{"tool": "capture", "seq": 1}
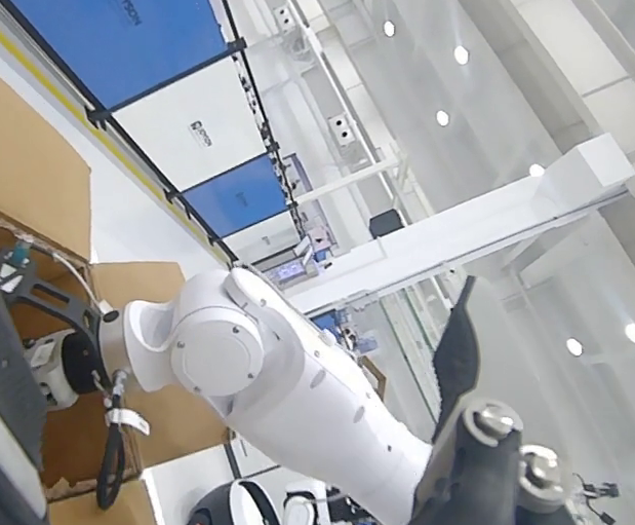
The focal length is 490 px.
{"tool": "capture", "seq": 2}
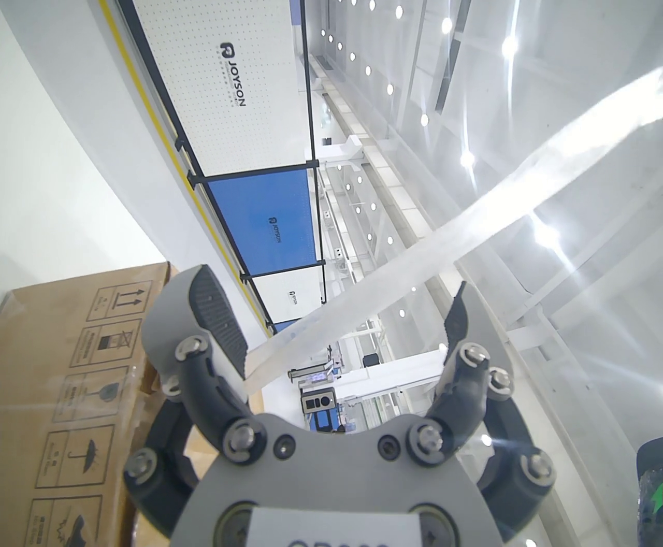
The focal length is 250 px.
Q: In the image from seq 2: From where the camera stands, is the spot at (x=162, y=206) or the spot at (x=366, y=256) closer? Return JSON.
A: {"estimate": "spot at (x=162, y=206)"}
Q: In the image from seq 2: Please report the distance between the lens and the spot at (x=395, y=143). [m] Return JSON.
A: {"estimate_m": 6.6}
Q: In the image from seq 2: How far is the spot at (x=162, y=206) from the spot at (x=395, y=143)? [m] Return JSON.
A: {"estimate_m": 6.4}
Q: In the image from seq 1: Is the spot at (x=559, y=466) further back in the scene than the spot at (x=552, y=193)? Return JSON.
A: {"estimate": false}
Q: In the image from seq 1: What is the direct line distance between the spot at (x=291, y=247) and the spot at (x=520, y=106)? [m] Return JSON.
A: {"estimate_m": 2.9}
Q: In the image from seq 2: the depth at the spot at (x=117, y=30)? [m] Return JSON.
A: {"estimate_m": 1.3}
